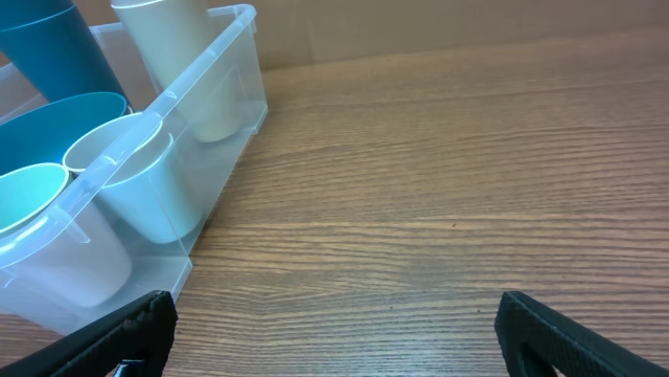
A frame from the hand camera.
The axial distance from the jaws to the dark blue cup at [38, 135] is 293 mm.
Horizontally, the dark blue cup at [38, 135] is offset from the gripper to the left.
From the hand's current position, the pale blue cup at [31, 184] is to the left.
The TCP must translate sideways to align with the container at [61, 230], by 136 mm to the left.
